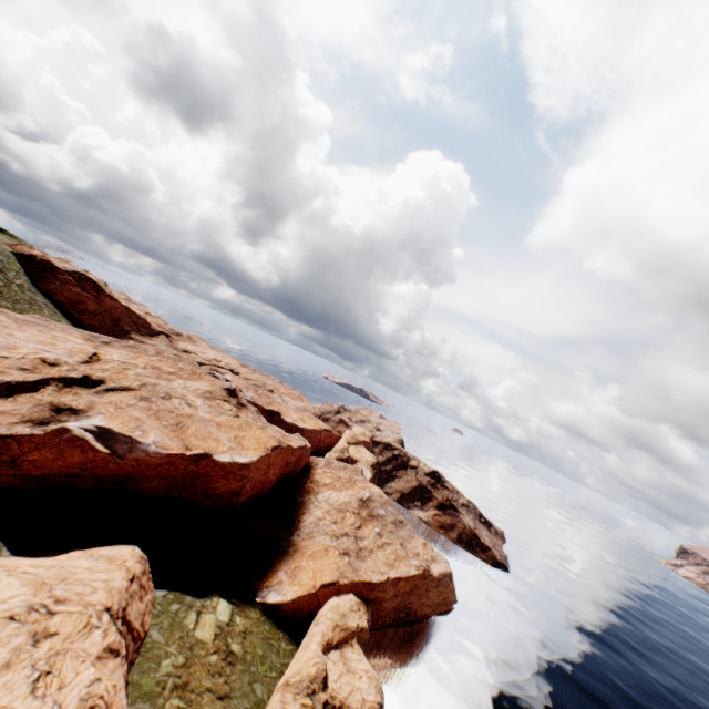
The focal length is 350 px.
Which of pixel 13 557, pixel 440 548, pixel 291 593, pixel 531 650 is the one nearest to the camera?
pixel 13 557

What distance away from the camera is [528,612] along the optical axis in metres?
56.4

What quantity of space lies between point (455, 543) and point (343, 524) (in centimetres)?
3591

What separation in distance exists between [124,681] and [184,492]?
60.2 ft

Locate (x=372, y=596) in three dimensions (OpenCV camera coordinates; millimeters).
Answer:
(1795, 23770, 34812)

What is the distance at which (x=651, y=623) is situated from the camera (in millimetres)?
76938

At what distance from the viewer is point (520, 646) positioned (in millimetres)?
46406

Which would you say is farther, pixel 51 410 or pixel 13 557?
pixel 51 410

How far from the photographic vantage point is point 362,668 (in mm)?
27047

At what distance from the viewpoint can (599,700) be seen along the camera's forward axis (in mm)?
43125

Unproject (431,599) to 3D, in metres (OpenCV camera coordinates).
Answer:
(8.50, 27.10, 39.16)

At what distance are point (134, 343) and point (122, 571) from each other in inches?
1690

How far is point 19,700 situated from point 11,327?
1574 inches

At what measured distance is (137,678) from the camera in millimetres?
19906

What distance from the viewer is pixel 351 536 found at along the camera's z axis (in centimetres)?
4206

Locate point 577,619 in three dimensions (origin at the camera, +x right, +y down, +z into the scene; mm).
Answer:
(38883, 46216, 61750)

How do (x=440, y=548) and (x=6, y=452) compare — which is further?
(x=440, y=548)

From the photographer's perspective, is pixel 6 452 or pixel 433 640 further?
pixel 433 640

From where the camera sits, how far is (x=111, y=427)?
28.1 m

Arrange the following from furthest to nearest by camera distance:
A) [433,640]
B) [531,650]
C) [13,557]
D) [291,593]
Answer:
[531,650] → [433,640] → [291,593] → [13,557]

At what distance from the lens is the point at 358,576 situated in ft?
113

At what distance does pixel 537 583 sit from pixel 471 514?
1646 cm

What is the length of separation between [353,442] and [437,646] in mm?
39093
